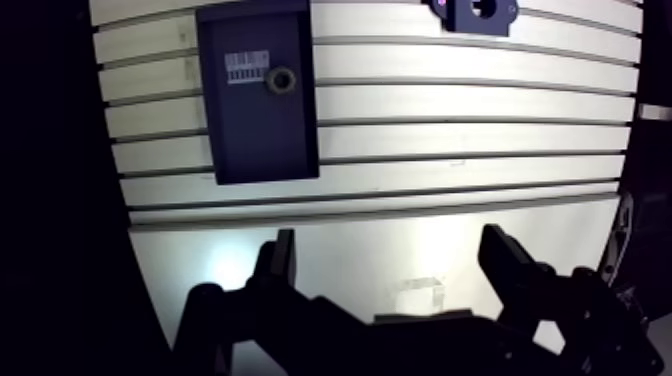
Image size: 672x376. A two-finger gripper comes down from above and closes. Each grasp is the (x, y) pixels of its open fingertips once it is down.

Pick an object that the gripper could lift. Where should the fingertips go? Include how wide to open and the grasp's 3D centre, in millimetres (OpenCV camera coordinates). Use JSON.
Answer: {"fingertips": [[278, 58], [284, 100]], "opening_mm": 50, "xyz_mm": [-46, -129, 425]}

